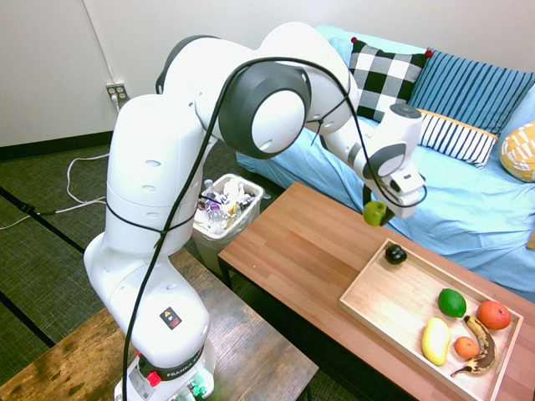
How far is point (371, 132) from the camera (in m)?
0.68
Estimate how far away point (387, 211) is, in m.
0.86
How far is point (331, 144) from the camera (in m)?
0.73
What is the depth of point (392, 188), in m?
0.78
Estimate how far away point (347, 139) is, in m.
0.70
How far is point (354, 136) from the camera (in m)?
0.69
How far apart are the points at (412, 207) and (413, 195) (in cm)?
3.4
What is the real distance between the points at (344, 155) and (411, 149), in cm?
15.0
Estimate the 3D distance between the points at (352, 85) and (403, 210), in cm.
40.7
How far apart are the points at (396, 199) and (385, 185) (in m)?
0.04
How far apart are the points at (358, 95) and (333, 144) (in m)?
0.23
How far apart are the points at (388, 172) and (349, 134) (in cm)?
11.5
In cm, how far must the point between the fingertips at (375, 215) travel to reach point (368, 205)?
3.4
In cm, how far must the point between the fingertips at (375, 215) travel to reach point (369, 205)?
3.5
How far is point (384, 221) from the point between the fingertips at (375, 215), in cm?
4.8
